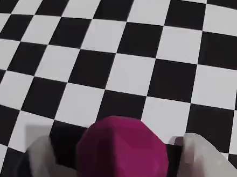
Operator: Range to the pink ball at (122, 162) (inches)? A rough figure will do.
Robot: 4 inches
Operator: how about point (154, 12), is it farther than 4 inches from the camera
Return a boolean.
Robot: True
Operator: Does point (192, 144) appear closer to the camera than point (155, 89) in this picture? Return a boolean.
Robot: True
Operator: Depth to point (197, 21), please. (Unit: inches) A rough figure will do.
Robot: 6 inches
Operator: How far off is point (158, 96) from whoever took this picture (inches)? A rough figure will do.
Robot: 5 inches
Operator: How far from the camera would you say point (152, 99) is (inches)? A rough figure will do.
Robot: 5 inches
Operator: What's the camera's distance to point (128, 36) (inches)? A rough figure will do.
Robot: 6 inches
